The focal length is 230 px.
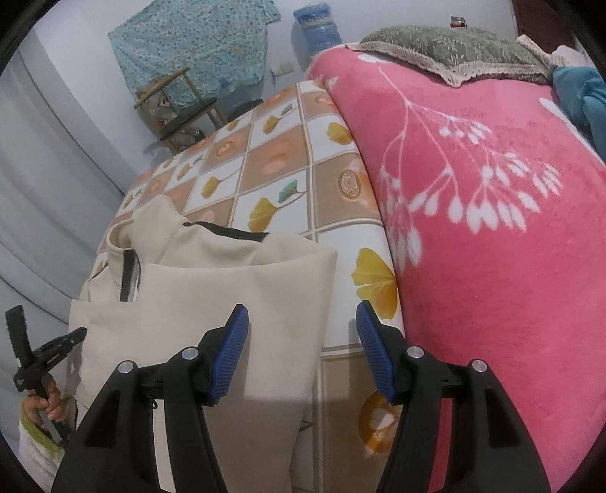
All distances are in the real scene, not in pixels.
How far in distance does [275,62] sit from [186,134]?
2.864 feet

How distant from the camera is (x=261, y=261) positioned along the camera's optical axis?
17.9 cm

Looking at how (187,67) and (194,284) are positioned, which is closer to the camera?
(194,284)

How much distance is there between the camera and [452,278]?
0.351ft

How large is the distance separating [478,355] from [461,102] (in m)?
0.268

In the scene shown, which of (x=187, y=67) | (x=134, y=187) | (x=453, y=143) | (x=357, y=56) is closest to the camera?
(x=453, y=143)

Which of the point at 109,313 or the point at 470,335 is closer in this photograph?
the point at 470,335

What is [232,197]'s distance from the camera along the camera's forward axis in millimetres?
275

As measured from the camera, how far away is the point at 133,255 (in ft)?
0.831

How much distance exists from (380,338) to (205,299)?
123 mm

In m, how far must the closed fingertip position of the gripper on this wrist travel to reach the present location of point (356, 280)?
0.044

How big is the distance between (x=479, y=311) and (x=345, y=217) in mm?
122

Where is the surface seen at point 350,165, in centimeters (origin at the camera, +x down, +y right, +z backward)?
(-8.3, 5.0, -21.5)

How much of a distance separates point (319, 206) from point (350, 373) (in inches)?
5.40

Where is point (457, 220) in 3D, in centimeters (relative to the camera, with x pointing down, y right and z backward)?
(-1.8, 9.6, -11.8)

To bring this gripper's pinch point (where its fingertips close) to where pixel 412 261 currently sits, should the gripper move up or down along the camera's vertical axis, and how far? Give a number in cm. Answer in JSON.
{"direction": "up", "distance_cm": 3.0}

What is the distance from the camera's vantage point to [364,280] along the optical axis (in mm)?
146

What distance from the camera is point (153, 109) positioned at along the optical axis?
4.091 ft

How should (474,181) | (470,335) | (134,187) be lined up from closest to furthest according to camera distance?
(470,335) → (474,181) → (134,187)

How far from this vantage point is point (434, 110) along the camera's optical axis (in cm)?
18.1

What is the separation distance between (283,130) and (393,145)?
182 millimetres

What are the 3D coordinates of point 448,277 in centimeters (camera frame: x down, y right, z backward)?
(1.5, 8.2, -10.9)

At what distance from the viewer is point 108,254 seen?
0.249m

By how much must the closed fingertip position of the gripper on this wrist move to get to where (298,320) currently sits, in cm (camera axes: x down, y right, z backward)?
(0.5, -0.2, -0.5)

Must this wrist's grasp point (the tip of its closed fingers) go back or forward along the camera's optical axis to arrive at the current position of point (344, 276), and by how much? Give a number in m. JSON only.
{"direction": "forward", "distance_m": 0.024}

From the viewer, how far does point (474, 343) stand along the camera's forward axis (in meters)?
0.084

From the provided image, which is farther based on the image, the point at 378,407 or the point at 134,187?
the point at 134,187
